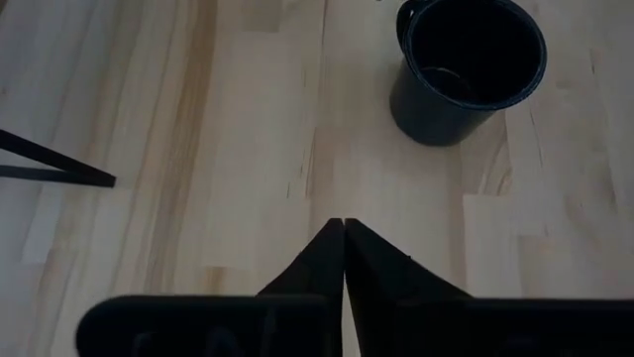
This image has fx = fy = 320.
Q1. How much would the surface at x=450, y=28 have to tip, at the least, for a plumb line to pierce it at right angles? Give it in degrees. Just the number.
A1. 89

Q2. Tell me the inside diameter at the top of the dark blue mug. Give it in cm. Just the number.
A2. 8.8

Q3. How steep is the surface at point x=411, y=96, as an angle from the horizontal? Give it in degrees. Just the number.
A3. 85

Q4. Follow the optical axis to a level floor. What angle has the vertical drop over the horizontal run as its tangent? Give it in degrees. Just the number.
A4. 74

